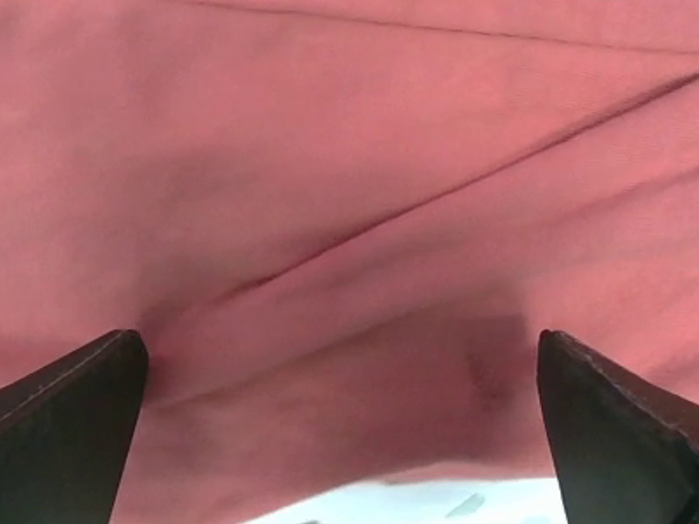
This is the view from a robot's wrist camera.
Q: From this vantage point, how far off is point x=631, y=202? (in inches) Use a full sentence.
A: In camera coordinates, point x=631, y=202 has a depth of 6.1 inches.
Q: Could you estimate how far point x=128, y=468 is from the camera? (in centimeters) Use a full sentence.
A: The z-distance from the camera to point x=128, y=468 is 17.3 centimeters.
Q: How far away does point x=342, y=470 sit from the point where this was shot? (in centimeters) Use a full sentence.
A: Along the camera's viewing axis, point x=342, y=470 is 17.7 centimeters out.
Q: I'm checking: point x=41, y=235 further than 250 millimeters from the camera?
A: no
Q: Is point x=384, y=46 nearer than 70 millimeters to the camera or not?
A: no
